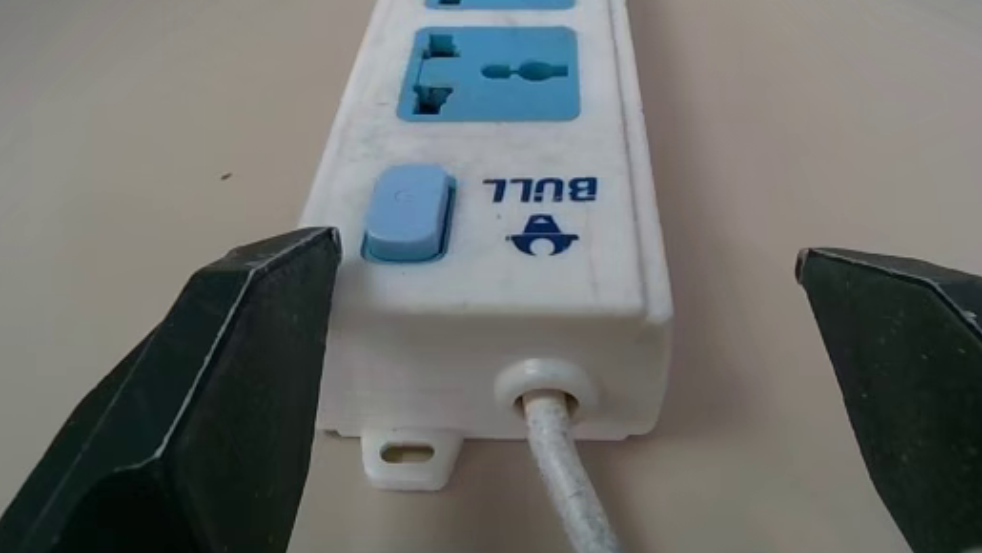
The blue switch is how far from the camera in centimeters? Leave out the unit.
11.0

Let's figure out how wide the blue switch is. Measure in centimeters. Leave out the unit.
1.1

